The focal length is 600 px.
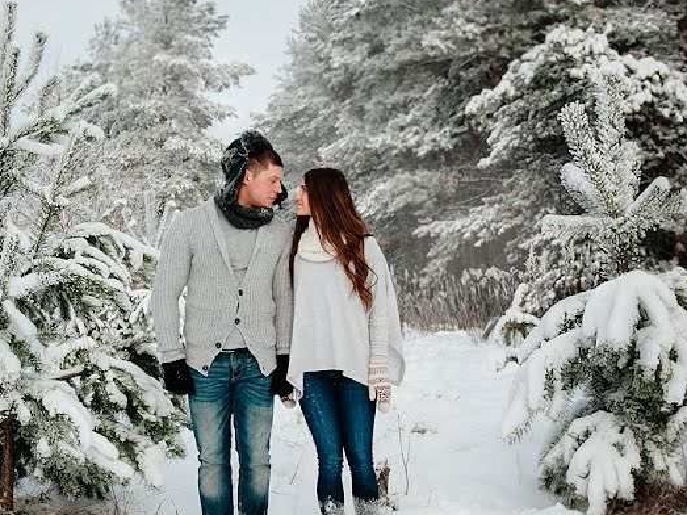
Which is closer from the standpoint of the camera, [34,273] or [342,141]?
[34,273]

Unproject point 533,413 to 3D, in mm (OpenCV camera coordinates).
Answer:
(895, 742, 3022)

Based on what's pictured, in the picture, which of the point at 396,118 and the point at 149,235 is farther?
the point at 396,118

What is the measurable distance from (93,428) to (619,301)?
8.32ft

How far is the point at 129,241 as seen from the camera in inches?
129

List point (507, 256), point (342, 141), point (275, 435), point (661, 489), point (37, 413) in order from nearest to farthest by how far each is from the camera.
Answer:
1. point (37, 413)
2. point (661, 489)
3. point (275, 435)
4. point (507, 256)
5. point (342, 141)

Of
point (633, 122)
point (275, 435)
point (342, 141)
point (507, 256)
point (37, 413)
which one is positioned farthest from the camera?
point (342, 141)

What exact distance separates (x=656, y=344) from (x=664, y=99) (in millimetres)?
8433

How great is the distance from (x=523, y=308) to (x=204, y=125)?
14.4 metres

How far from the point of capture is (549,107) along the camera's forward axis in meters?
11.1

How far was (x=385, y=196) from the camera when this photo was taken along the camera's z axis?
1563 centimetres

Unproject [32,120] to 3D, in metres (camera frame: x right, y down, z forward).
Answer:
(-1.55, -0.69, 2.84)

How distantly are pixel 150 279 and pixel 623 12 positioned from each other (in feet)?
35.7

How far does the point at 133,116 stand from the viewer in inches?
770

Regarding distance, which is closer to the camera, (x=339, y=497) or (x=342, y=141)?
(x=339, y=497)

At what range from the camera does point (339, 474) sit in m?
3.11

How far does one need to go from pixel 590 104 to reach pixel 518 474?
8054 mm

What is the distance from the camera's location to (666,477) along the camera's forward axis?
9.73ft

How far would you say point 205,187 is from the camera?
1985 centimetres

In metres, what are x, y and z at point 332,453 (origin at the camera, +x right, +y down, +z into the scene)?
(-0.06, 1.00, 3.10)

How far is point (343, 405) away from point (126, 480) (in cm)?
115

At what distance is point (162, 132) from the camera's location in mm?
18980

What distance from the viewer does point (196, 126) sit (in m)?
20.3
